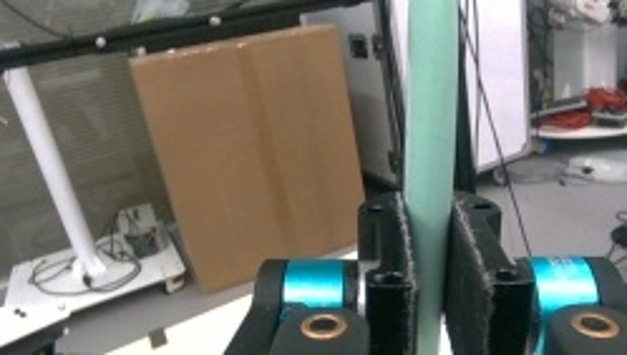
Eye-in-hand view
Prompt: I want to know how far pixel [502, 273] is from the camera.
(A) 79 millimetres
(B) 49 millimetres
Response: (A) 79 millimetres

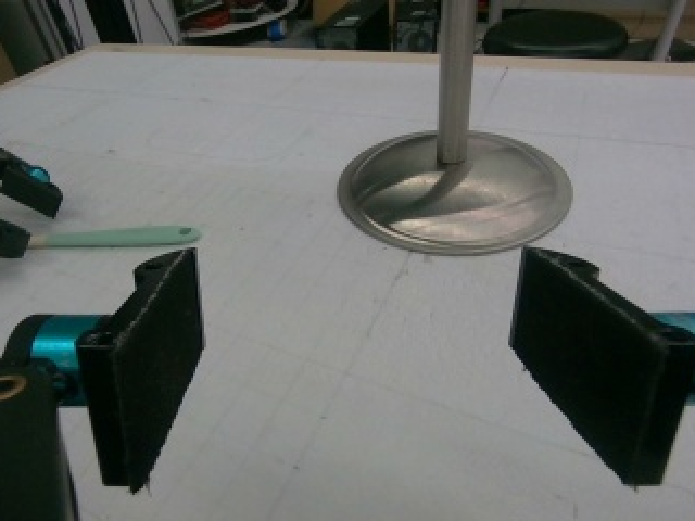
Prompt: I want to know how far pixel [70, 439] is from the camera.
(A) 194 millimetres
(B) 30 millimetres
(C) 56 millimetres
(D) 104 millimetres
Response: (A) 194 millimetres

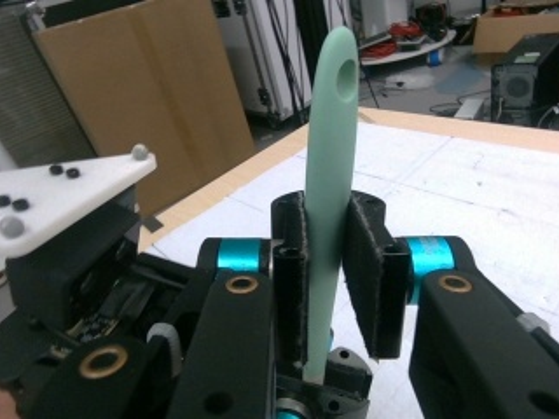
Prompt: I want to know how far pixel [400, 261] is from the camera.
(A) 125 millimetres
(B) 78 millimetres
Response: (B) 78 millimetres

